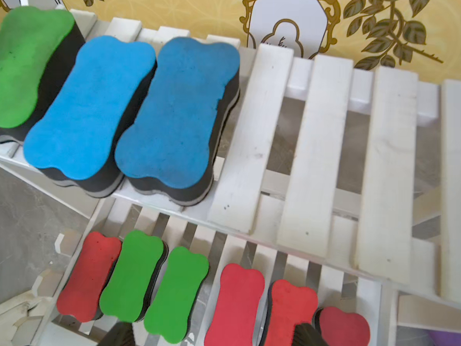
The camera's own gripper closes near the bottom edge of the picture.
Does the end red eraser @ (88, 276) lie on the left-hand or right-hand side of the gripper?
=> left
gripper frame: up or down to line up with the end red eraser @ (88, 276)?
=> down
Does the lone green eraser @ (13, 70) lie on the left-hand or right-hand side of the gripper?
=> left
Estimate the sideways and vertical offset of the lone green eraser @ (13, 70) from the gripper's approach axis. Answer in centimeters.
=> left 9.5 centimeters, then up 7.9 centimeters
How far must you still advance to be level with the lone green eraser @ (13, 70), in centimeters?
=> 7.2 centimeters
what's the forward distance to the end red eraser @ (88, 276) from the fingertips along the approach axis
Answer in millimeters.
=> 114 millimeters
